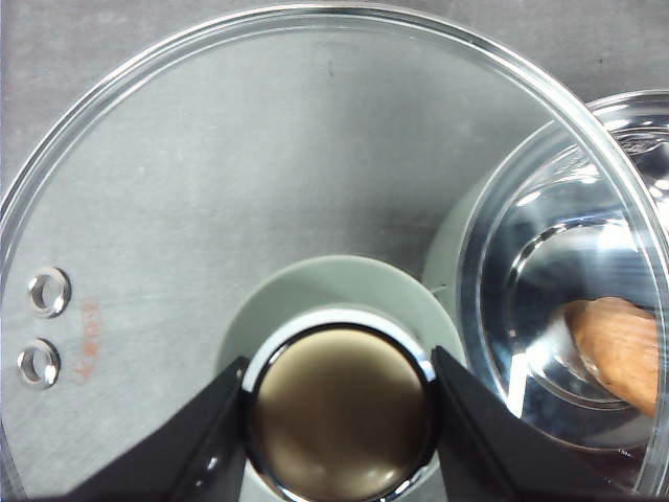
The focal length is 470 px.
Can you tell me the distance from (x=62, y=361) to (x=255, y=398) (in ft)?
1.241

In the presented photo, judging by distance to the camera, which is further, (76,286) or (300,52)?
(300,52)

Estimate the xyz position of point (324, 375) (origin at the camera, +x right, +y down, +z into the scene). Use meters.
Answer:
(-0.005, 0.027, 0.100)

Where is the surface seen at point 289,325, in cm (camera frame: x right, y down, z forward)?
(-1.3, 1.7, 10.4)

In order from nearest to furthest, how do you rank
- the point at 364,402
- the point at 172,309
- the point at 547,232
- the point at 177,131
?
the point at 364,402 → the point at 547,232 → the point at 172,309 → the point at 177,131

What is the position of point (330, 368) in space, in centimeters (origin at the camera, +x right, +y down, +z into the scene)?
(-0.4, 2.5, 10.0)

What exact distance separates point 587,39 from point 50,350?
0.540m

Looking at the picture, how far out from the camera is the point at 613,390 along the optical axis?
0.297 meters

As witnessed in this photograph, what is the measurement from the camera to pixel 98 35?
1.498 ft

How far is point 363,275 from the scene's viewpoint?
122 mm

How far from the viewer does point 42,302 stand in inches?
16.20

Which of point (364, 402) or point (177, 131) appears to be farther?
point (177, 131)

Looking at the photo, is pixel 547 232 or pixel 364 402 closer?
pixel 364 402

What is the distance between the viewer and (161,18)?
45.6 cm

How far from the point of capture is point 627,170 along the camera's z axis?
19.4cm

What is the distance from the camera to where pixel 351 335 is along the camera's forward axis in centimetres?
10.1

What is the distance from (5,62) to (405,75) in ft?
1.260

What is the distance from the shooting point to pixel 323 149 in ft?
1.387

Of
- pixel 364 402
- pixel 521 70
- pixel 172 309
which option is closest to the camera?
pixel 364 402

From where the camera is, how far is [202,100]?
1.437 ft

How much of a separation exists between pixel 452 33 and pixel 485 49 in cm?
1.8

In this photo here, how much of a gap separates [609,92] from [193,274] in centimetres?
39.4

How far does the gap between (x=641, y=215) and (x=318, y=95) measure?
30.2 cm
